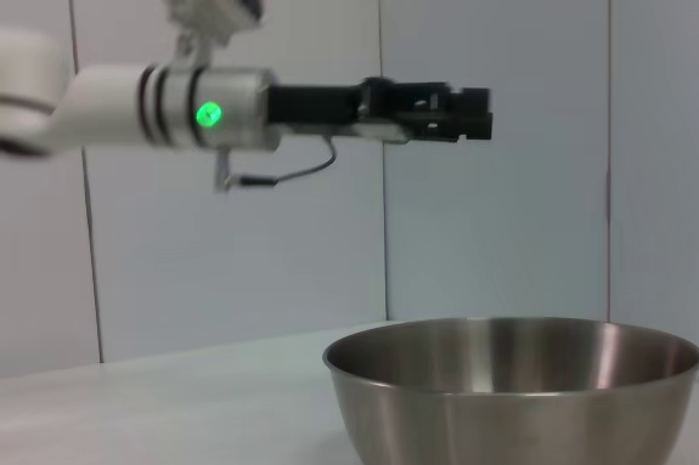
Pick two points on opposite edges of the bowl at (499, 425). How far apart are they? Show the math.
Real span: about 18.4 cm
Edge pixels: (345, 426), (681, 426)
Span in pixels = 681 - 345 = 336 px
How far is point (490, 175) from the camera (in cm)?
89.8
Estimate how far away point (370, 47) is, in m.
1.022
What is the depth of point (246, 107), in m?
0.549
